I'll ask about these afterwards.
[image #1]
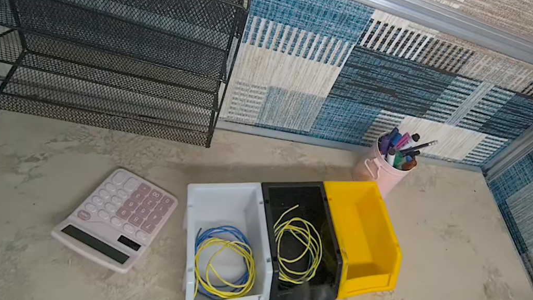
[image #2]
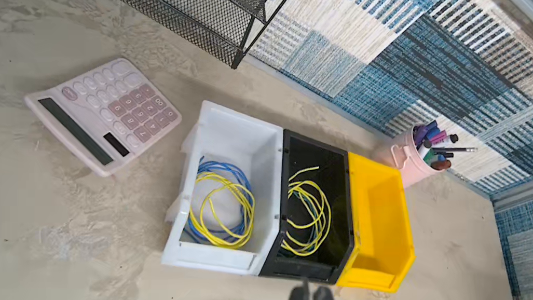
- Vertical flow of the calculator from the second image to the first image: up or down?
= down
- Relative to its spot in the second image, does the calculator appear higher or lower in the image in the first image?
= lower
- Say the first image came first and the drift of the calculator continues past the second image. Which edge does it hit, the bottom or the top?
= the top
